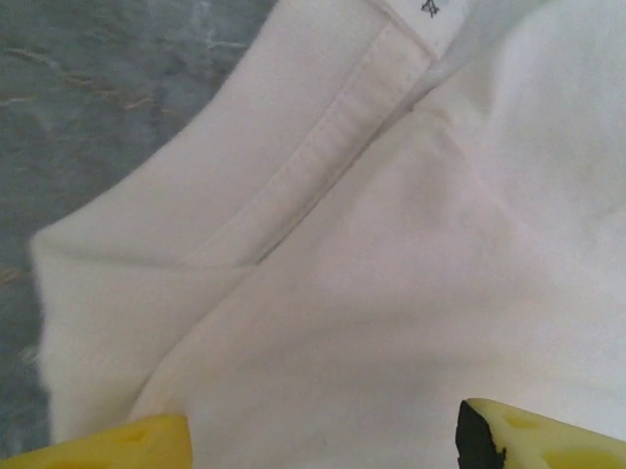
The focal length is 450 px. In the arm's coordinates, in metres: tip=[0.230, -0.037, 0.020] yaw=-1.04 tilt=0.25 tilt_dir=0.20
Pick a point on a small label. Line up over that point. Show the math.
Small label: at (435, 8)
Spot straight below the gripper: (318, 394)
Offset right in the image: about 0.025 m
Offset up in the image: about 0.082 m
Image right, in the arm's axes = (cos(yaw), sin(yaw)) = (cos(-1.04), sin(-1.04)) = (0.506, -0.862)
Image up, in the arm's axes = (-sin(yaw), cos(yaw)) = (0.862, 0.506)
Move = offset right * image right + offset up * image up = 0.025 * (0.506, -0.862) + 0.082 * (0.862, 0.506) = (0.083, 0.020) m
Goal = tip + move = (0.230, -0.037) + (0.083, 0.020) = (0.313, -0.017) m
Distance to move = sqrt(0.083^2 + 0.020^2) = 0.085 m
Lined up before the move (within 0.02 m)? 0.085 >= 0.02, so no
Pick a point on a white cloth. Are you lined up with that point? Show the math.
White cloth: at (303, 301)
Spot straight below the gripper: (318, 394)
Offset right in the image: about -0.004 m
Offset up in the image: about 0.023 m
Image right, in the arm's axes = (cos(yaw), sin(yaw)) = (cos(-1.04), sin(-1.04)) = (0.506, -0.862)
Image up, in the arm's axes = (-sin(yaw), cos(yaw)) = (0.862, 0.506)
Move = offset right * image right + offset up * image up = -0.004 * (0.506, -0.862) + 0.023 * (0.862, 0.506) = (0.018, 0.015) m
Goal = tip + move = (0.230, -0.037) + (0.018, 0.015) = (0.248, -0.022) m
Distance to move = sqrt(0.018^2 + 0.015^2) = 0.023 m
Lined up (within 0.02 m)? 0.023 >= 0.02, so no
